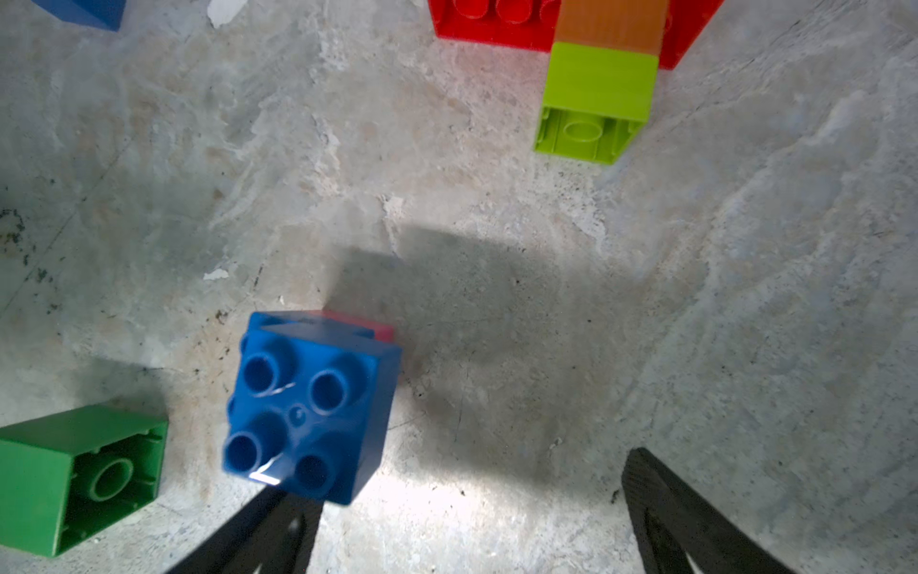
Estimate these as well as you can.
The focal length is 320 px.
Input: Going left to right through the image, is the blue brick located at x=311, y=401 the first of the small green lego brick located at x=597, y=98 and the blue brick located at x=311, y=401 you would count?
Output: Yes.
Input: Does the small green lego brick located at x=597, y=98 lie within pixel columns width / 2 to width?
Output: Yes.
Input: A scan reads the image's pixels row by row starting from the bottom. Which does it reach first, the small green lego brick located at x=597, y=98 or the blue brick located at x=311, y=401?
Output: The blue brick.
